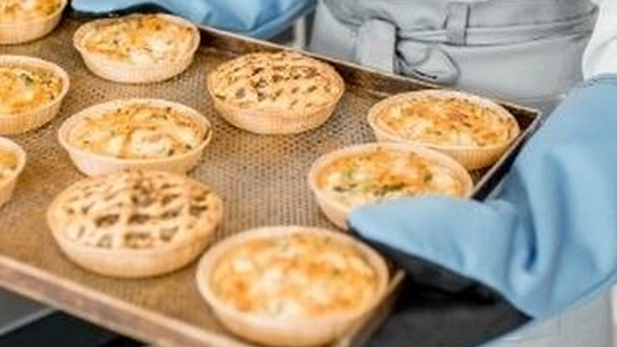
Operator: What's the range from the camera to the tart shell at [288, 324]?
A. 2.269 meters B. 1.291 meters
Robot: B
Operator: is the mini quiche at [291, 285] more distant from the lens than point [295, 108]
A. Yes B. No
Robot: B
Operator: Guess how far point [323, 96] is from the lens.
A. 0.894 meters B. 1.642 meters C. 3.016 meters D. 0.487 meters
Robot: B
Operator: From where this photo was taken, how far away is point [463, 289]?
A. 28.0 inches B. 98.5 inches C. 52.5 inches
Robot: C
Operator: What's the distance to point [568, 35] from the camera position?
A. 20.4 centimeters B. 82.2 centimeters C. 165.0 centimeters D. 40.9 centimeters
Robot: C
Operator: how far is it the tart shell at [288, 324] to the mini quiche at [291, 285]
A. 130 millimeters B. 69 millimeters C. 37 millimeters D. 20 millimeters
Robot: B
